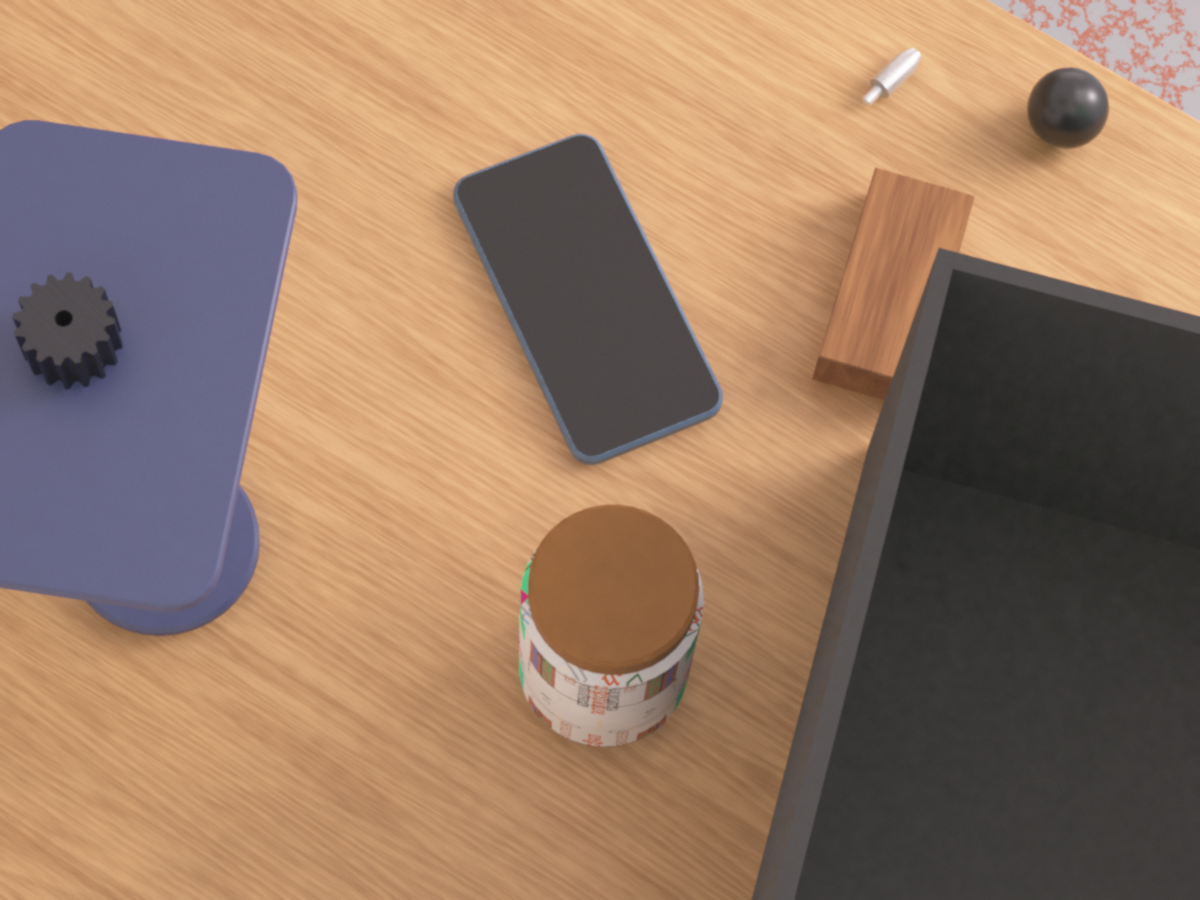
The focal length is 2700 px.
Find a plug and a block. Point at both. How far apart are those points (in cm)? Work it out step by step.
Plug: pixel (892, 75), depth ≈ 133.2 cm
Block: pixel (887, 278), depth ≈ 127.4 cm
Gap in the image plane ≈ 10.4 cm
Depth gap = 133.2 − 127.4 = 5.8 cm
Distance = √(gap in the image plane² + depth gap²) = √(10.4² + 5.8²) = 11.9 cm
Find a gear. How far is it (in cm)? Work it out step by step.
Position in the image: (68, 330)
Edge pixels: (47, 280), (89, 381)
Size in pixels = √((89 − 47)² + (381 − 280)²) = 109 px
True size ≈ 4.1 cm
Distance = focal length × true size / size in pixels = 2700 × 4.1 / 109 = 101.6 cm
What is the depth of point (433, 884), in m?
1.192
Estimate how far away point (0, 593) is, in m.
1.233
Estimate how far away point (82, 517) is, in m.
1.010
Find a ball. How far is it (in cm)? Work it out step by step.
Position in the image: (1068, 108)
Edge pixels: (1027, 108), (1108, 108)
Size in pixels = 1108 − 1027 = 81 px
True size ≈ 3.9 cm
Distance = focal length × true size / size in pixels = 2700 × 3.9 / 81 = 130.0 cm
